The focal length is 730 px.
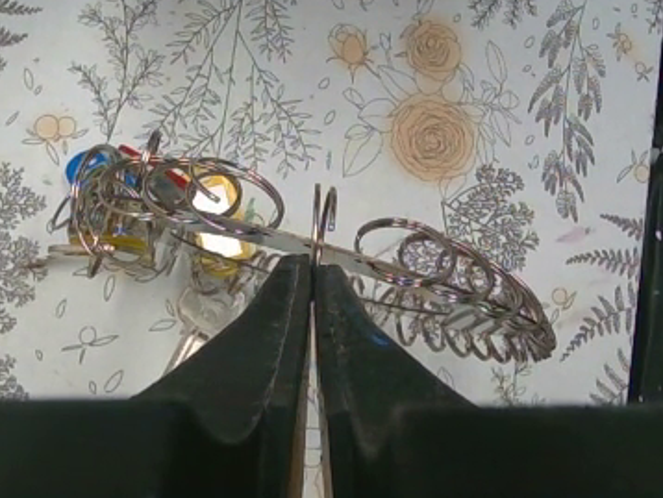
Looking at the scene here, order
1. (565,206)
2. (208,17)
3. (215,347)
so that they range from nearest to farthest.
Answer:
(215,347) < (208,17) < (565,206)

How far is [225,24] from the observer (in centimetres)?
30.9

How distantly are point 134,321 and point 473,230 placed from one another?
149mm

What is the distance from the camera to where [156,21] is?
30.3cm

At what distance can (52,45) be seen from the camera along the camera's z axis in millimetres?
294

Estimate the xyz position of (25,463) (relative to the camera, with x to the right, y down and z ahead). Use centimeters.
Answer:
(-1.4, 0.9, 3.2)

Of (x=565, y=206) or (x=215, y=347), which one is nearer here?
(x=215, y=347)

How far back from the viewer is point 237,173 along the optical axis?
30.3cm

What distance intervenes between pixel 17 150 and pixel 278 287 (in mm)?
207

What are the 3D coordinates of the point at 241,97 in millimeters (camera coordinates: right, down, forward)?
(-39, -65, 308)

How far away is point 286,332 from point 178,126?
216 millimetres

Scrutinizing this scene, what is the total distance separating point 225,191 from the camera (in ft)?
0.989

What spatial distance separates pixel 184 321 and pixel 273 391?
0.722 feet

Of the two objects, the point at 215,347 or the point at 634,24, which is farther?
the point at 634,24

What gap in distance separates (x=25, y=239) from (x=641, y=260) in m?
0.270

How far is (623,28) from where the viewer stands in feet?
1.138

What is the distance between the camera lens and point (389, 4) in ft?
1.065

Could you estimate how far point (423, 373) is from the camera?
9.1 cm

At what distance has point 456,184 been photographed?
1.060 ft

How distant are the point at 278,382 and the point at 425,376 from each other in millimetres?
18

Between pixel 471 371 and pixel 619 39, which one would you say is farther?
pixel 619 39

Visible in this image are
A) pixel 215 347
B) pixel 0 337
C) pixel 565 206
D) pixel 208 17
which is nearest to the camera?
pixel 215 347

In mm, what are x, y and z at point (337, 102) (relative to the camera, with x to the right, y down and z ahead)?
(3, -64, 316)
